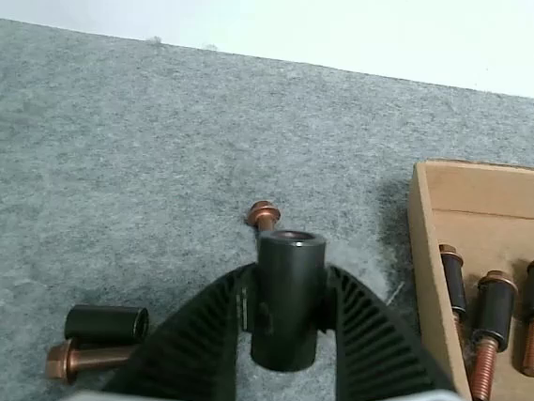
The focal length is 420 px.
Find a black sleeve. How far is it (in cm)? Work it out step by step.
Location: (290, 260)
Endpoints: (275, 370), (288, 230)
Apparent size = sqrt((288 - 275)^2 + (370 - 230)^2) = 141 px
Physical size: about 4.0 cm
Depth = focal length * physical size / apparent size = 420 * 4.0 / 141 = 11.9 cm
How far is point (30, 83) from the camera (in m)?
0.37
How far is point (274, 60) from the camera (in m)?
0.44
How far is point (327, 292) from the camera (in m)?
0.12
